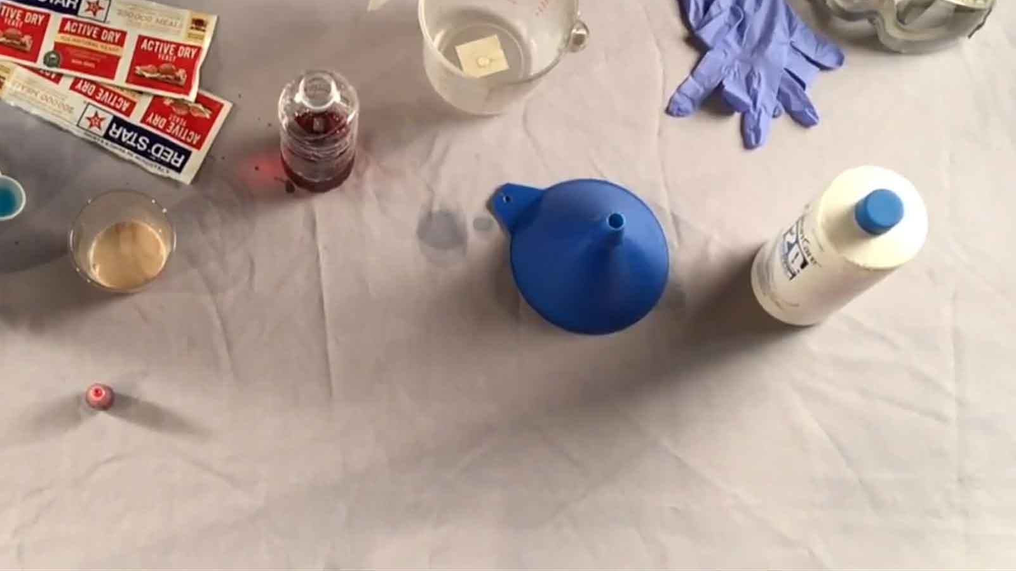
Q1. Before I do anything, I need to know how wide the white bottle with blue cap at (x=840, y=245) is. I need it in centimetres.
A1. That'd be about 7.9cm.

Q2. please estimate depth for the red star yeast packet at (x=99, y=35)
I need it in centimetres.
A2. Somewhere near 132.6cm.

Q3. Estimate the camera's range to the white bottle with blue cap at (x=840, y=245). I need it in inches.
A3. I'd estimate 45.0in.

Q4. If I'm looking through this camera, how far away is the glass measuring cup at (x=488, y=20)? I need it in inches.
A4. Its depth is about 52.9in.

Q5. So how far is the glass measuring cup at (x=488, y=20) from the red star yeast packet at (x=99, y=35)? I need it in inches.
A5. Somewhere around 13.6in.

